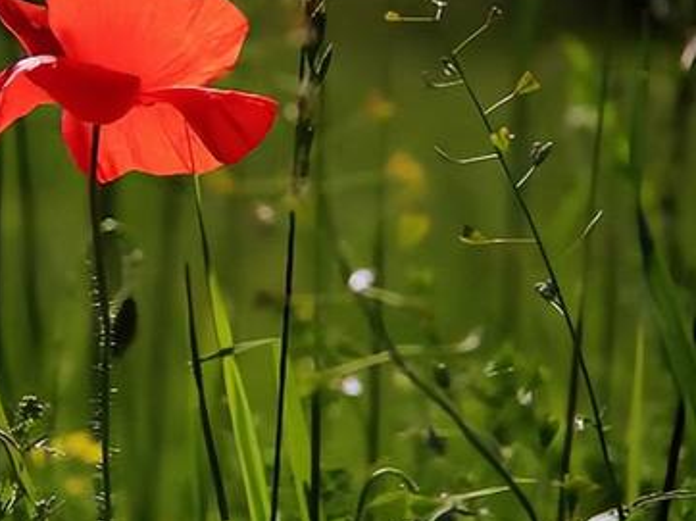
Determine the distance from the poppy petal seen at x=145, y=24 to the poppy stem seen at x=100, y=410. [inches] Round it.

3 in

